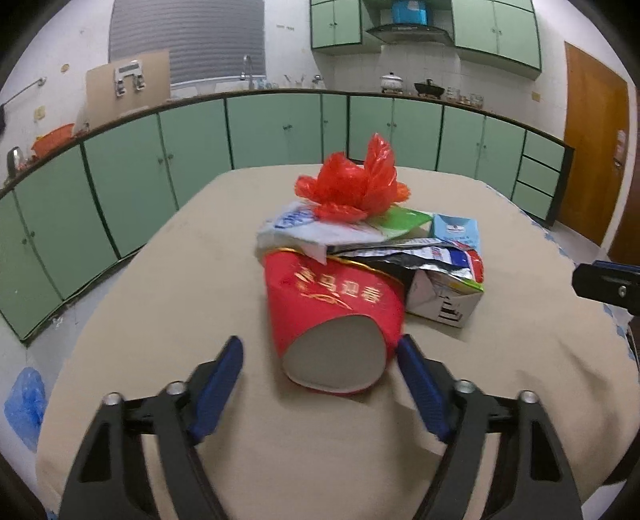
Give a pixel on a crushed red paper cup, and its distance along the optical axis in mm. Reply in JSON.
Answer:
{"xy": [331, 308], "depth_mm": 104}

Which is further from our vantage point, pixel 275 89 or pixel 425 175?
pixel 275 89

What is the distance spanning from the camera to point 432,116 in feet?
5.211

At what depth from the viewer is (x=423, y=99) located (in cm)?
154.7

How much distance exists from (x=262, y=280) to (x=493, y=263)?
222 mm

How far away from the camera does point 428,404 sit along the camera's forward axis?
0.073 m

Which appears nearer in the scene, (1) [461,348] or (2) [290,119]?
(1) [461,348]

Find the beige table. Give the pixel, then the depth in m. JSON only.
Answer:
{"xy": [168, 303], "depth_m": 0.168}

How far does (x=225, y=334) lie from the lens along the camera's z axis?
5.81 inches

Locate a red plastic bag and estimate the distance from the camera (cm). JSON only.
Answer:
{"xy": [352, 184], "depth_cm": 17.6}

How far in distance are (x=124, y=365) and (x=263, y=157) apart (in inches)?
66.31

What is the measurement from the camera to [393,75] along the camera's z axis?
5.662 ft

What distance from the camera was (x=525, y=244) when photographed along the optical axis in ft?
0.754

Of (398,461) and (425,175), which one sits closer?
(398,461)

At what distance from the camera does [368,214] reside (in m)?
0.194

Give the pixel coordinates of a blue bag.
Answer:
(24, 400)

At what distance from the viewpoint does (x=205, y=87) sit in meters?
1.016

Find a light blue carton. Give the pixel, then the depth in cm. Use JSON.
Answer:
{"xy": [456, 232], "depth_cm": 20.3}

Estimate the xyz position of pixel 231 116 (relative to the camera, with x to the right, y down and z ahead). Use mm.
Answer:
(-541, -953, 1205)

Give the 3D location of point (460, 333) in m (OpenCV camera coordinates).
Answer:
(0.095, 0.041, 0.144)

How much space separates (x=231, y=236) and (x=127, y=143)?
1.191 metres

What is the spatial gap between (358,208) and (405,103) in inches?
84.98
